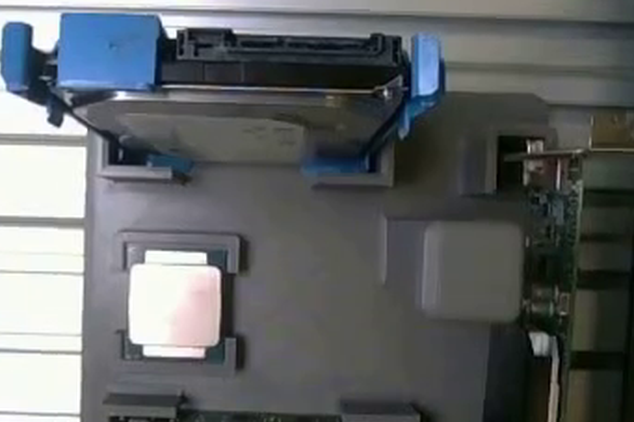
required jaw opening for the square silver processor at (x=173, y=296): 4.2 cm
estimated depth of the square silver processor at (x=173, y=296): 33.4 cm
